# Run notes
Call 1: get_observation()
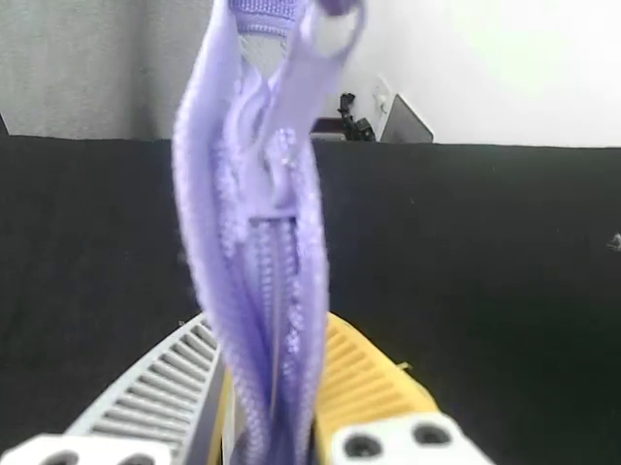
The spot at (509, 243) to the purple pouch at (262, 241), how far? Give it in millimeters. 379
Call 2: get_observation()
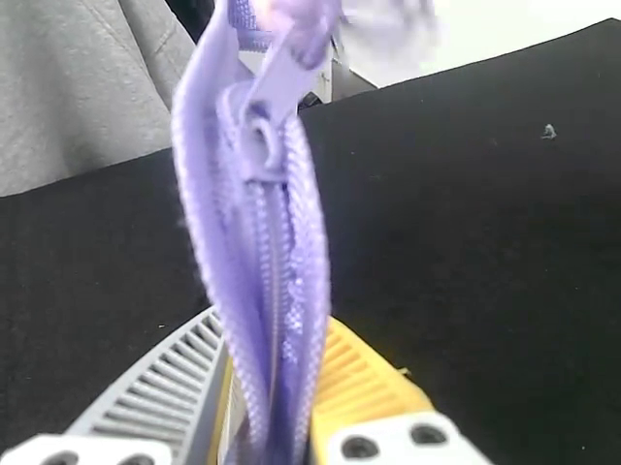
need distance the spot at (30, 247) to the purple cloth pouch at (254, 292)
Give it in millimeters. 372
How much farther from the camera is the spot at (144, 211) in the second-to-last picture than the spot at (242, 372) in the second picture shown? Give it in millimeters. 288
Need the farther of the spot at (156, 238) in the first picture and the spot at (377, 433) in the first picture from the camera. spot at (156, 238) in the first picture
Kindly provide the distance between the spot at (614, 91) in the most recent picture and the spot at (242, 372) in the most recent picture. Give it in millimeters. 447
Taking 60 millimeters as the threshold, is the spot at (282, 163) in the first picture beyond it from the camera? Yes
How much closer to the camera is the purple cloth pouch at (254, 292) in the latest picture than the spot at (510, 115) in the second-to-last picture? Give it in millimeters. 718
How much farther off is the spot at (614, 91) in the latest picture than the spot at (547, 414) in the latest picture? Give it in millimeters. 149
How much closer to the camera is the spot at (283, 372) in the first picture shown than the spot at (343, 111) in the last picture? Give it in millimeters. 399
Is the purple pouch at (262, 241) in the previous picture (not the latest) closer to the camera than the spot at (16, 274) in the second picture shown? Yes
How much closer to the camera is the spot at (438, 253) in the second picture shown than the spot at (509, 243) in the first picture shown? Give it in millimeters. 65
